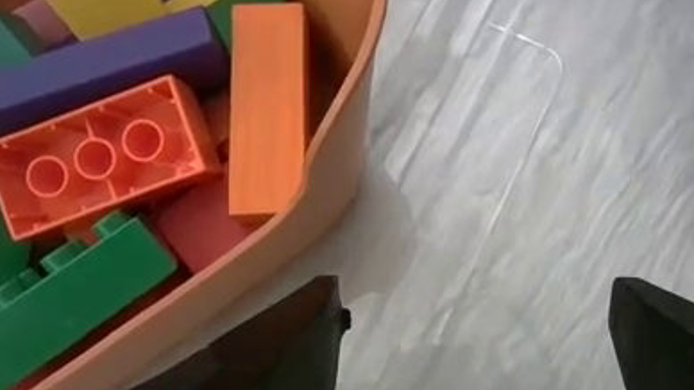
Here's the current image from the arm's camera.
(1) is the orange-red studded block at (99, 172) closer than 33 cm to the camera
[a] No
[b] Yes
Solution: [b] Yes
